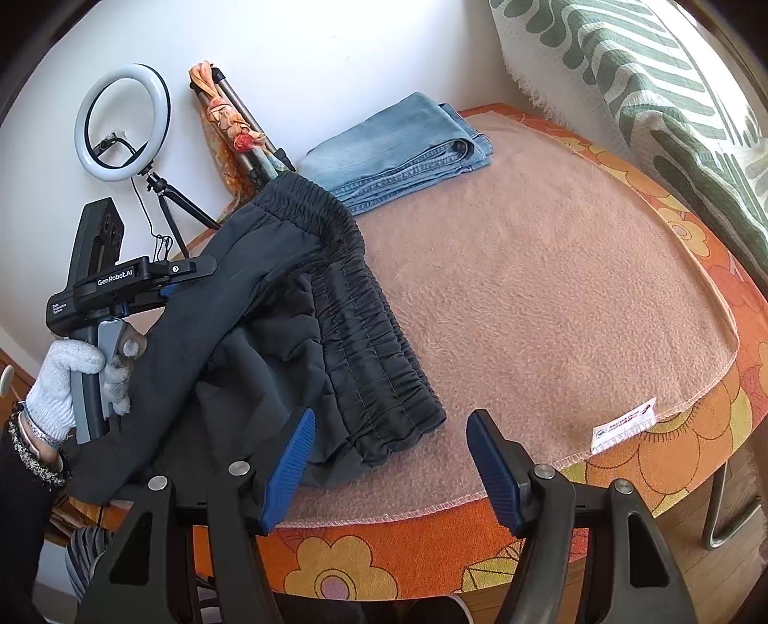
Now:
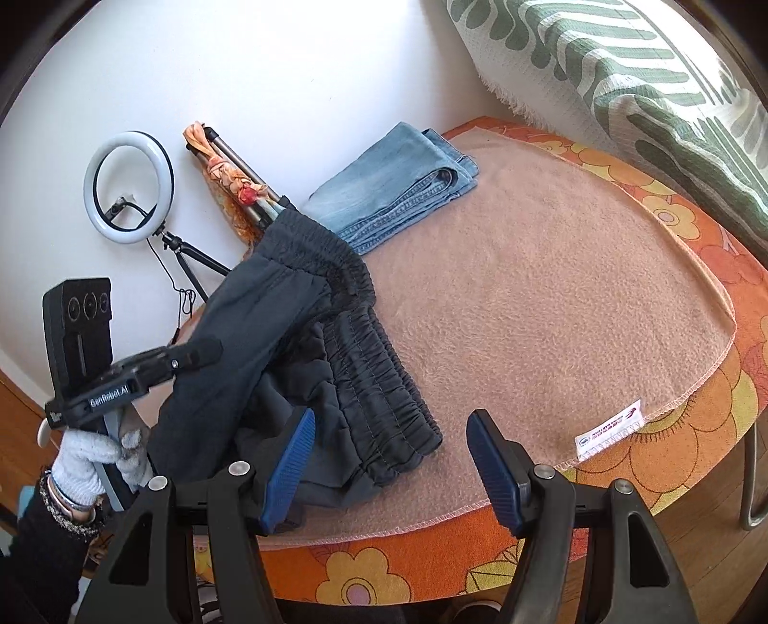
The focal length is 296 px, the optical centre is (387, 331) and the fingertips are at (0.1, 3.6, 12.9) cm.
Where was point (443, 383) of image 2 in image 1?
[446, 356]
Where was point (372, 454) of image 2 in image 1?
[363, 427]
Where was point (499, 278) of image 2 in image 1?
[513, 255]
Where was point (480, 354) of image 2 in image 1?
[490, 330]
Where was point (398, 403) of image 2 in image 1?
[395, 371]
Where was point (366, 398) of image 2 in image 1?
[358, 362]
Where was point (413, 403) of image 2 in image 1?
[413, 373]
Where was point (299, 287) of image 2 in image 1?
[288, 239]
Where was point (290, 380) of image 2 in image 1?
[268, 336]
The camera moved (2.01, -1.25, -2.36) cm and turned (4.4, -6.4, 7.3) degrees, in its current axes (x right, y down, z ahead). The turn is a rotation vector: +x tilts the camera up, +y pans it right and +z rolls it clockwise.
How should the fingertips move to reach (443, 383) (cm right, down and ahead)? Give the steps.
Match in image 1: (446, 356)
Lens distortion: small
Corrected for the turn = (446, 356) rotated by (-4.4, 6.4, -7.3) degrees = (486, 370)
Shift in x = 486 - 443 = 43 px
Pixels from centre = 486 - 387 = 99 px
Depth = (focal length × move right - pixels from centre × move ahead) / shift = (296 × 2.01 - 99 × (-2.36)) / 43 = (594.96 - (-233.64)) / 43 = 828.6 / 43 = 19.3 cm
Right of the camera = (x - centre x) × depth / focal length = (443 - 387) × 19.3 / 296 = 3.7 cm
Down from the camera = (y - centre y) × depth / focal length = (383 - 331) × 19.3 / 296 = 3.4 cm
From the fingertips = (right, down, depth) - fingertips = (3.7, 3.4, 19.3) - (0.1, 3.6, 12.9) = (3.6, -0.2, 6.4) cm
Would closing now pinch that exact spot? no
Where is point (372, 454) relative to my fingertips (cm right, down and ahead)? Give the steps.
Match in image 1: (363, 427)
Lens distortion: small
Corrected for the turn = (363, 427) rotated by (-4.4, 6.4, -7.3) degrees = (410, 453)
Shift in x = 410 - 372 = 38 px
Pixels from centre = 410 - 387 = 23 px
Depth = (focal length × move right - pixels from centre × move ahead) / shift = (296 × 2.01 - 23 × (-2.36)) / 38 = (594.96 - (-54.28)) / 38 = 649.24 / 38 = 17.1 cm
Right of the camera ≈ -0.9 cm
Down from the camera ≈ 7.5 cm
From the fingertips = (right, down, depth) - fingertips = (-0.9, 7.5, 17.1) - (0.1, 3.6, 12.9) = (-1.0, 3.9, 4.2) cm
Would closing now pinch that exact spot? no
